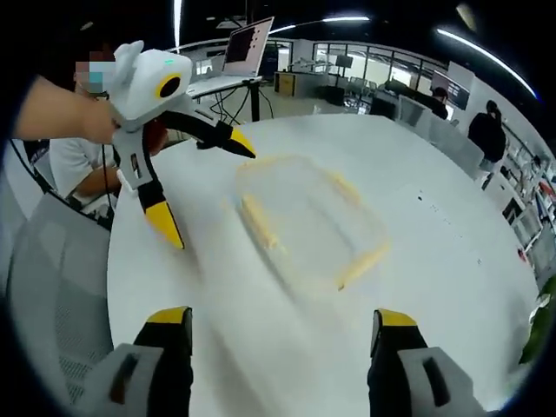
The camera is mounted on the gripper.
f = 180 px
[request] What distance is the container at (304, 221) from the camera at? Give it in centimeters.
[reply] Its depth is about 25.8 cm.
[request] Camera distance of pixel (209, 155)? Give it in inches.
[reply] Around 15.1 in.
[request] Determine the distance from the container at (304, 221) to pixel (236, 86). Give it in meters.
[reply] 0.488 m
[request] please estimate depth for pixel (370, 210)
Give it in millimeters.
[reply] About 277 mm.
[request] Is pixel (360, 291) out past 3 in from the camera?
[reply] yes
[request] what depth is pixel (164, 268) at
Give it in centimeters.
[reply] I'd estimate 20.2 cm.
